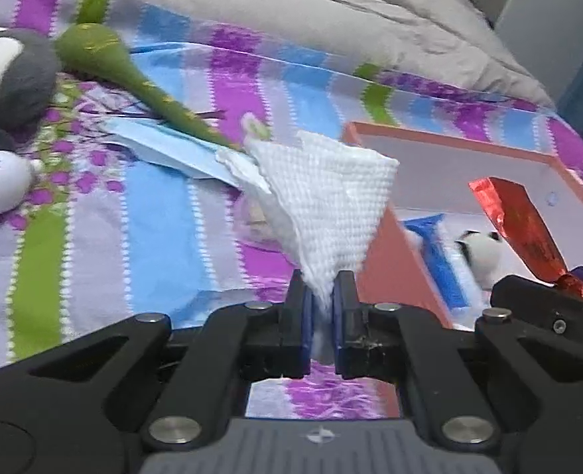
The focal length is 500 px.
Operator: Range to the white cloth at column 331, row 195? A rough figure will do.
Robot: about 19 centimetres
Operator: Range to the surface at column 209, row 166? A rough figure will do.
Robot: about 54 centimetres
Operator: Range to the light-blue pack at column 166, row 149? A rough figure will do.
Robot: about 53 centimetres
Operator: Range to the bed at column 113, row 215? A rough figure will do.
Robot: about 47 centimetres
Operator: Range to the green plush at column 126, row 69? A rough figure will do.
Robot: about 61 centimetres
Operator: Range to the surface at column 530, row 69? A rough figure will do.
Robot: about 213 centimetres
